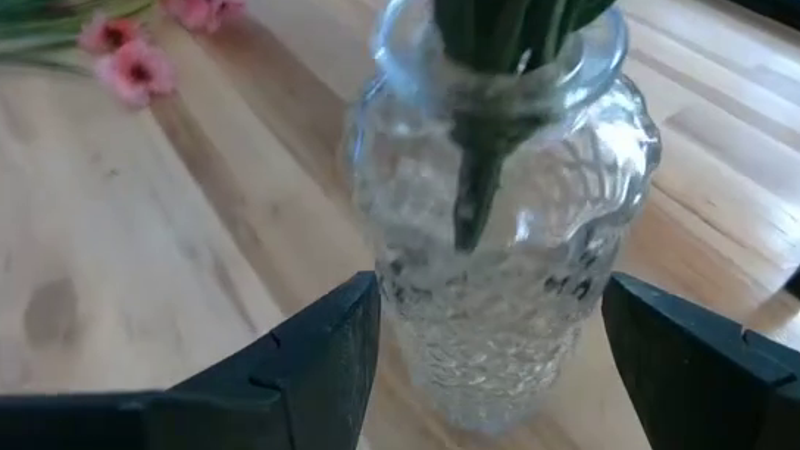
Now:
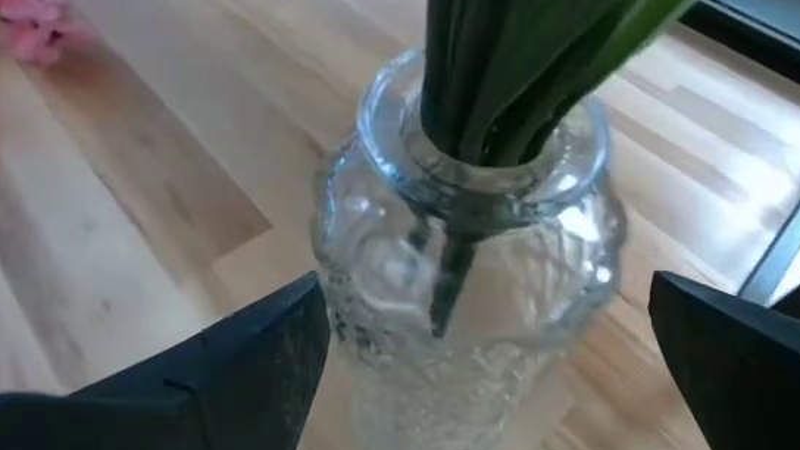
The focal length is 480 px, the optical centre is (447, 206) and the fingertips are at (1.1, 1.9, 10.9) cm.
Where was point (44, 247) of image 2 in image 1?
[229, 172]
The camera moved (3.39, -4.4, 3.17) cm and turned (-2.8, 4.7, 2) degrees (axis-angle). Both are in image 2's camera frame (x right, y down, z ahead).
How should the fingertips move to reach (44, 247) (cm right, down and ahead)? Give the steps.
Match in image 1: (229, 172)
Lens distortion: small
Without the rotation = (229, 172) rotated by (2.8, -4.7, -2) degrees = (177, 155)
Disparity in x = 177 - 44 = 133 px
Pixels from centre = 177 - 447 = -270 px
Depth = (focal length * move right - pixels from centre * move ahead) / disparity = (480 * 3.39 - (-270) * 3.17) / 133 = (1627.2 - (-855.9)) / 133 = 2483.1 / 133 = 18.7 cm
Right of the camera: about -15.9 cm
Down from the camera: about 1.6 cm
From the fingertips = (right, down, depth) - fingertips = (-15.9, 1.6, 18.7) - (1.1, 1.9, 10.9) = (-17.0, -0.3, 7.8) cm
Between the fingers? no
